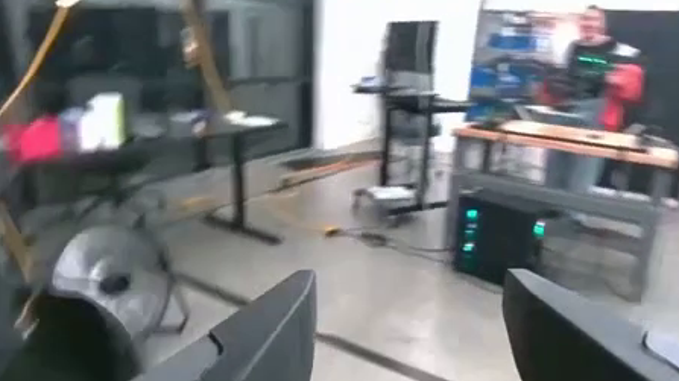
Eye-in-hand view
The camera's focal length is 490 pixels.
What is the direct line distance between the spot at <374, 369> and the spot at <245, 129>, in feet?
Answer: Roughly 5.4ft.
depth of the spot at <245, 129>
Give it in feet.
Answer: Roughly 10.0ft.
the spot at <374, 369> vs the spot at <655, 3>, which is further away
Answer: The spot at <655, 3>.
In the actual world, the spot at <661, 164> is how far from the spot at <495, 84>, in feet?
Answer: Roughly 5.6ft.
